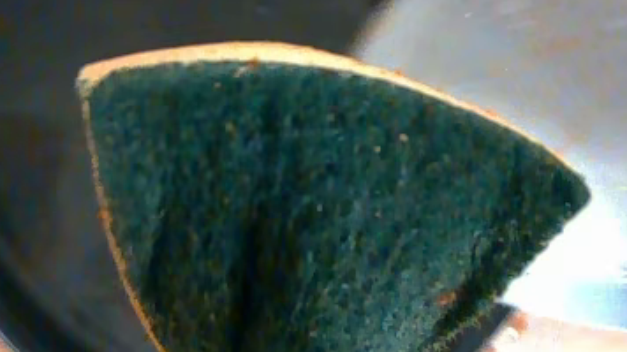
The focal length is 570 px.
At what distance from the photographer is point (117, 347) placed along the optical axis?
0.747 ft

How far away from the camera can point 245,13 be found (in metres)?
0.25

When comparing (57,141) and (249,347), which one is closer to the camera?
(249,347)

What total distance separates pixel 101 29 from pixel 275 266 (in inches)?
7.17

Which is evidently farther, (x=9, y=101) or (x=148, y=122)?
(x=9, y=101)

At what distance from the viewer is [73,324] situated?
21.7 cm

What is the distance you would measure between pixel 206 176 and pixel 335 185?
0.01m

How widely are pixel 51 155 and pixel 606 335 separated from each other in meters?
0.41

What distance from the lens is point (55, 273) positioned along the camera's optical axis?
8.40 inches

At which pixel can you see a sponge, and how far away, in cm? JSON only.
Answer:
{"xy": [317, 215], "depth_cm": 6.4}

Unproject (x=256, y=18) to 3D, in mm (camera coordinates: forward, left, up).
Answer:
(251, 25, 69)

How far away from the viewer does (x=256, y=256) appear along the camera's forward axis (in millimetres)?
65

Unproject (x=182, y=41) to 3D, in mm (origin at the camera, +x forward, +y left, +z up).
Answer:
(234, 54, 55)

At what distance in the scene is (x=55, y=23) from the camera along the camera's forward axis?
20.7cm

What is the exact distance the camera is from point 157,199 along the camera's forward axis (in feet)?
0.21

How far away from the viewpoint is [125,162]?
6.4 centimetres

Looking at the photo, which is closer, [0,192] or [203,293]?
[203,293]

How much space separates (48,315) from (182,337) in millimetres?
173
